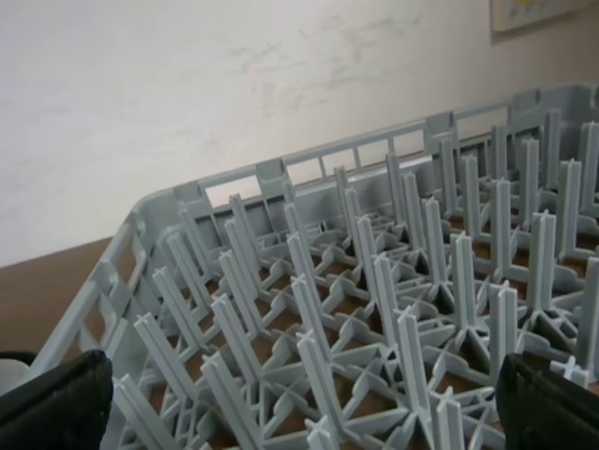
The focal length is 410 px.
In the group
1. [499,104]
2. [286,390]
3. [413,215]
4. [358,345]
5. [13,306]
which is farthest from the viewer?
[13,306]

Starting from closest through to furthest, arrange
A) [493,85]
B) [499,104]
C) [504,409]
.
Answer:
[504,409] < [499,104] < [493,85]

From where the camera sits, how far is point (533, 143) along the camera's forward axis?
352 mm

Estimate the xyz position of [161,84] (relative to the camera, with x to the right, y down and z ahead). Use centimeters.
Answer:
(-18.5, -18.9, 54.4)

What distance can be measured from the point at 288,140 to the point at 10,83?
375mm

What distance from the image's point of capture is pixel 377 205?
0.451 m

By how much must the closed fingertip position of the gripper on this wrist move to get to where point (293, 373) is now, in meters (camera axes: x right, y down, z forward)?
(-0.004, 0.072, 0.197)

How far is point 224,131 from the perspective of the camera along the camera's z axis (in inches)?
22.82

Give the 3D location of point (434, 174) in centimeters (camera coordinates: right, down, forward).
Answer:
(14.9, -5.6, 44.3)

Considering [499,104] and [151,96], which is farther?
[151,96]

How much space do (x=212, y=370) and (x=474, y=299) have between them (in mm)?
183

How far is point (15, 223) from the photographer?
0.617m

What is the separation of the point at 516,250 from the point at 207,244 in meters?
0.319

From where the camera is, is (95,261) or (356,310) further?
(95,261)

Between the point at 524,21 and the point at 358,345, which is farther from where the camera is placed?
the point at 524,21

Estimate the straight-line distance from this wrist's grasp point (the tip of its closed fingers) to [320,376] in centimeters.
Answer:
13.7

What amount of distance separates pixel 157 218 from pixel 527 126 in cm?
42.2

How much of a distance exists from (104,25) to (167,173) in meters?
0.204

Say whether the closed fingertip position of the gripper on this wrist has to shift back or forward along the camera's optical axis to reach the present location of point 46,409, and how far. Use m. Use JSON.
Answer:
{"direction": "back", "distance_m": 0.023}

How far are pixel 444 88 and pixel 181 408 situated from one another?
0.525 m

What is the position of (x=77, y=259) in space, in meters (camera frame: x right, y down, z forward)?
(-0.329, 0.051, 0.601)

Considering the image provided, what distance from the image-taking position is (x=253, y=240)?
43.1cm

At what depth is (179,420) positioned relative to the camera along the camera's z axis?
283mm

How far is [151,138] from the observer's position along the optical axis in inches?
22.64

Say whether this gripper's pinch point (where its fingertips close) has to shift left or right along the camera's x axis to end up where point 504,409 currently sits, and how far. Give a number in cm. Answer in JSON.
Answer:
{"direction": "right", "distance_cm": 4.6}

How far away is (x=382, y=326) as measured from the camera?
31.7 cm

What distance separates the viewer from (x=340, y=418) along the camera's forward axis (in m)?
0.241
